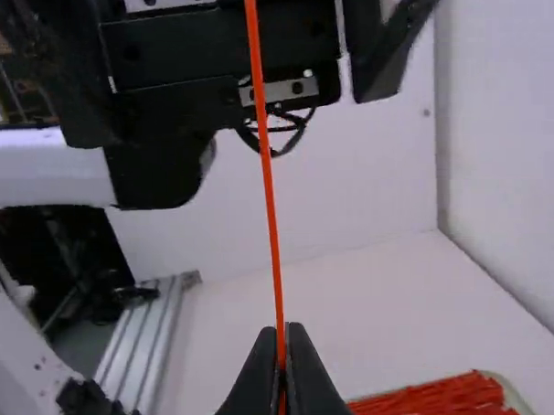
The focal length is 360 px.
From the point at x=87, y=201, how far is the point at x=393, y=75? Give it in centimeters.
The distance is about 22.1 centimeters.

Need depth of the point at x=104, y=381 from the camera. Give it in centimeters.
Roughly 62.4 centimeters from the viewpoint.

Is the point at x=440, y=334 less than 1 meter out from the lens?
yes

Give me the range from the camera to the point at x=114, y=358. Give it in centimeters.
I'd say 67.1 centimeters.

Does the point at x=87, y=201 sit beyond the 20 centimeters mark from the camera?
yes

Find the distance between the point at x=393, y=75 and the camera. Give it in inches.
Estimated at 5.2 inches.

